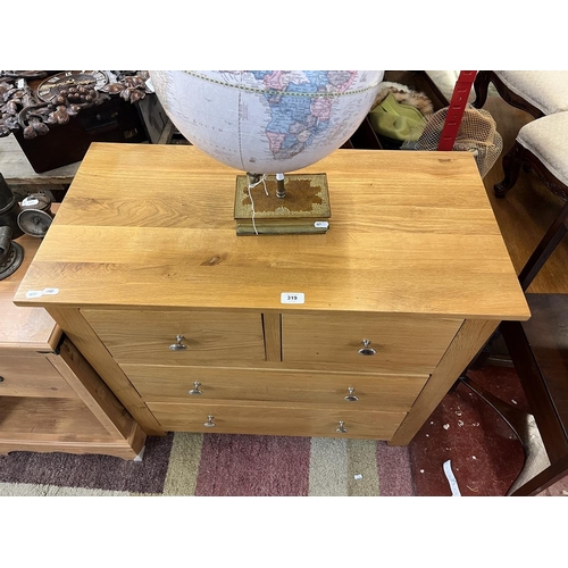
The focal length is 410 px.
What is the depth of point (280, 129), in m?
0.578
